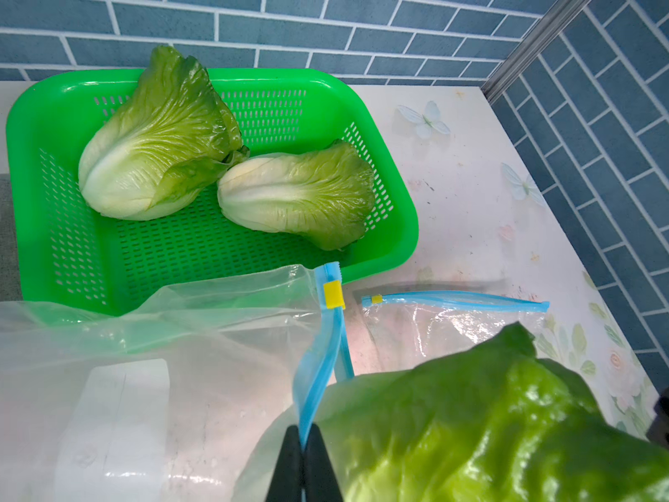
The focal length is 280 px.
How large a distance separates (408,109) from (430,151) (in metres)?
0.095

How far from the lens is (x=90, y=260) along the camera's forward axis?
9.94 inches

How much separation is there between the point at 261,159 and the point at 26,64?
33.5 cm

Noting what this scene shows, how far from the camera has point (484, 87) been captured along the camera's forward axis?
72.7cm

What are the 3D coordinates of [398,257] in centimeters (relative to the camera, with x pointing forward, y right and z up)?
(31.5, 6.7, -0.8)

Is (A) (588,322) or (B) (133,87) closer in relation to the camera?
(B) (133,87)

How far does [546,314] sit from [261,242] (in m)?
0.491

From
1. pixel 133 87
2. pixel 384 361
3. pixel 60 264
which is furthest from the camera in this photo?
pixel 384 361

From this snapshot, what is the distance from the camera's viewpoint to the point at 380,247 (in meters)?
0.346

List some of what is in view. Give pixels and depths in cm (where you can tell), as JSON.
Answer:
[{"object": "green basket", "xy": [62, 87], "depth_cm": 24.5}, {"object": "zipper bag", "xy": [19, 347]}]

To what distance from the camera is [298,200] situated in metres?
0.304

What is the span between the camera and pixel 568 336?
51.7 centimetres

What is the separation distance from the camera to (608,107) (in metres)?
0.584

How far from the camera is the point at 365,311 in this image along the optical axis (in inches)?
15.12

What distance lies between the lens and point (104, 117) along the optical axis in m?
0.278

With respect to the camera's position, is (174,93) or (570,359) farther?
(570,359)

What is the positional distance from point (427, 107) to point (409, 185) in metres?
0.207

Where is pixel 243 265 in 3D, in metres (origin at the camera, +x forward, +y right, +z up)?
(0.340, -0.115, -0.018)
